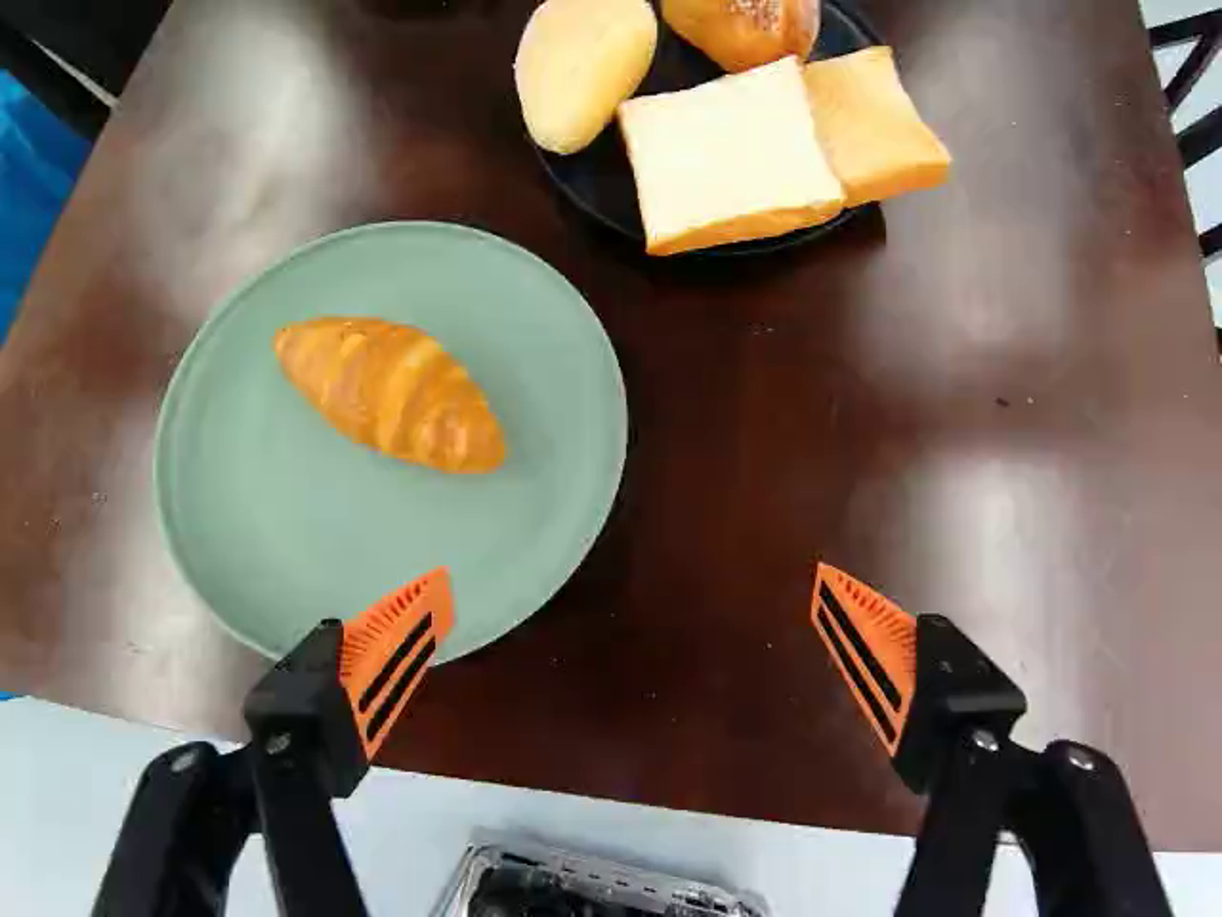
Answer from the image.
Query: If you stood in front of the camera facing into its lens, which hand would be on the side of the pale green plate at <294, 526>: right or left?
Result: right
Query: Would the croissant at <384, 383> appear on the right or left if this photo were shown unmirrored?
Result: left
